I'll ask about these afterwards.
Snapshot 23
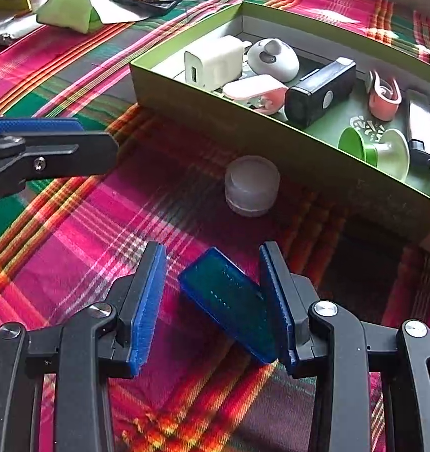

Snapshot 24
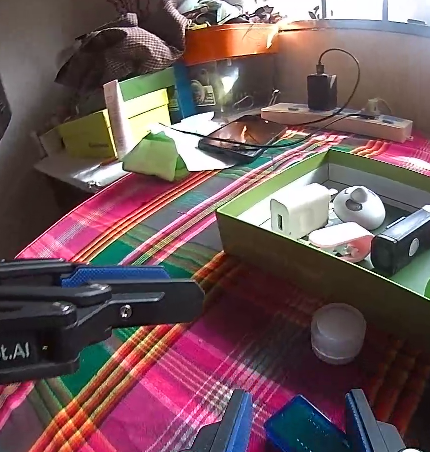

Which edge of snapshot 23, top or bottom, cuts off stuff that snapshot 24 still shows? top
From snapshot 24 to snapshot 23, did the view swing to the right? yes
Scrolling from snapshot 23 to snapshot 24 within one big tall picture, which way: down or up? up
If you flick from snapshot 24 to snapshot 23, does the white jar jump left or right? left
